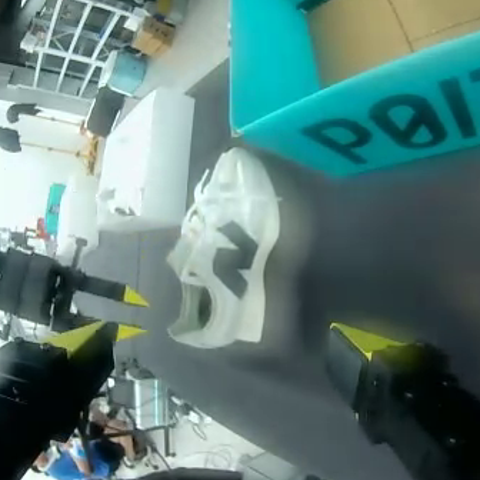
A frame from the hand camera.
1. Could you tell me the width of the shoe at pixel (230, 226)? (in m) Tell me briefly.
About 0.12 meters.
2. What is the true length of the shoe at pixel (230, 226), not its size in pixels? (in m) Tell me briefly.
Around 0.28 meters long.
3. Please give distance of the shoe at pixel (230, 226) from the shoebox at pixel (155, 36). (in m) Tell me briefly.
Best guess: 3.19 meters.
